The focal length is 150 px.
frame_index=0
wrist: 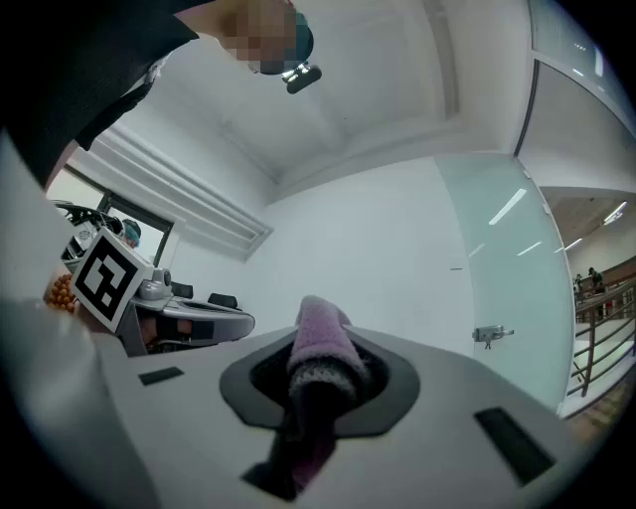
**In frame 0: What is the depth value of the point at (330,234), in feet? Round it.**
5

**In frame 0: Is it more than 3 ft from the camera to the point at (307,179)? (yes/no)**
yes

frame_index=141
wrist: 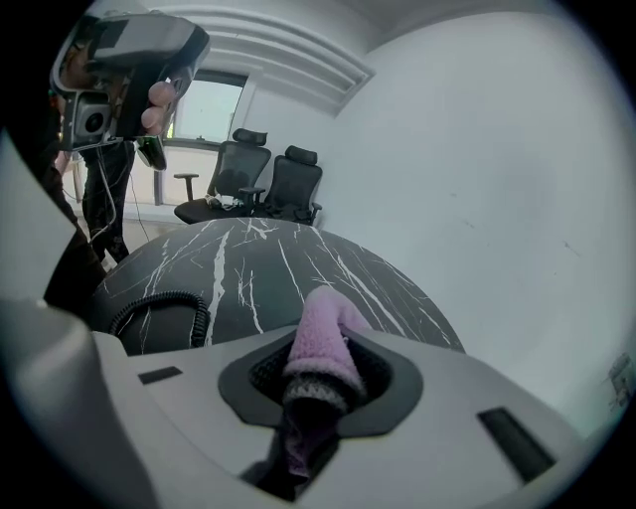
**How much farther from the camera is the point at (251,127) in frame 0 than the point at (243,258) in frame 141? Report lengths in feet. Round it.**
4

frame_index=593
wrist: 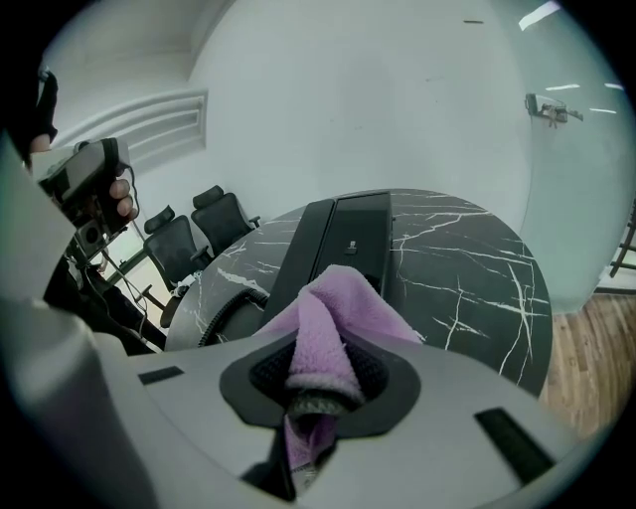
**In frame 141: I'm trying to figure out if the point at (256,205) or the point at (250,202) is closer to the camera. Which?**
point at (250,202)

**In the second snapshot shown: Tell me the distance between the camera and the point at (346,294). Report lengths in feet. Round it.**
1

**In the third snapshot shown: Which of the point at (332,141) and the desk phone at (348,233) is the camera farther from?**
point at (332,141)

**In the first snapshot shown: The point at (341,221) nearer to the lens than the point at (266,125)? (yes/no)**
yes

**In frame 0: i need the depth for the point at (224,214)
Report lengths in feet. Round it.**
5

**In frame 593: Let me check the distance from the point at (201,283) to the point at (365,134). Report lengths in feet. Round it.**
3

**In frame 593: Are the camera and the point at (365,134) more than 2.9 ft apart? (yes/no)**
no

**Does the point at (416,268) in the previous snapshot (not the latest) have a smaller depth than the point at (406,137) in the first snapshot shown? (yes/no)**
yes

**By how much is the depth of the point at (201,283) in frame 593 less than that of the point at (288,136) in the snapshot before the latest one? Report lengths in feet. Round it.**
3

